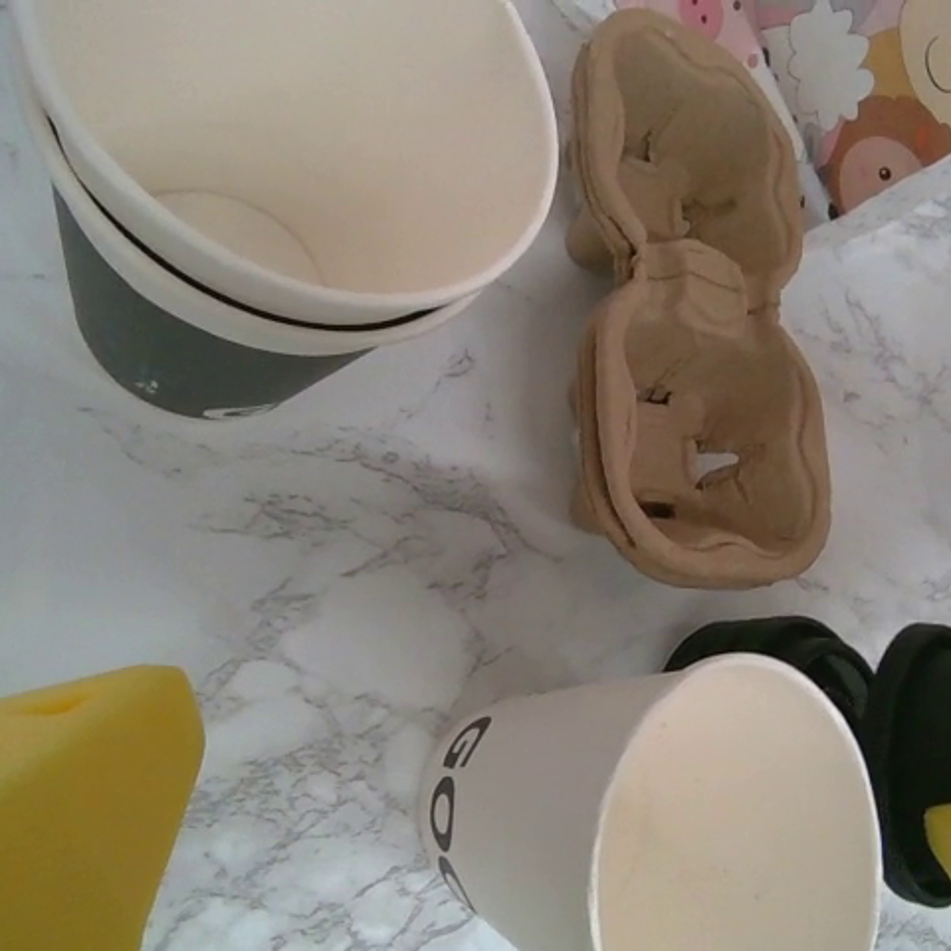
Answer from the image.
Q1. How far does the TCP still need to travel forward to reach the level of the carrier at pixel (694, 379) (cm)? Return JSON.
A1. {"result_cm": 22}

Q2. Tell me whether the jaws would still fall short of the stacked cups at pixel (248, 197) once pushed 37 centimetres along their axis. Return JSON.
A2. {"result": false}

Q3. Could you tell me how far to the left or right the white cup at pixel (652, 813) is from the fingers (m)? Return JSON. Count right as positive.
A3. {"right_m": 0.02}

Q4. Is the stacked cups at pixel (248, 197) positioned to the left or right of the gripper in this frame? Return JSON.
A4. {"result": "left"}

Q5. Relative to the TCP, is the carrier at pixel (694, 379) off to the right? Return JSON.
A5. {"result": true}

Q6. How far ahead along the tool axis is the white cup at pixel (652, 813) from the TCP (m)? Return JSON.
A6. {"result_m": 0.09}

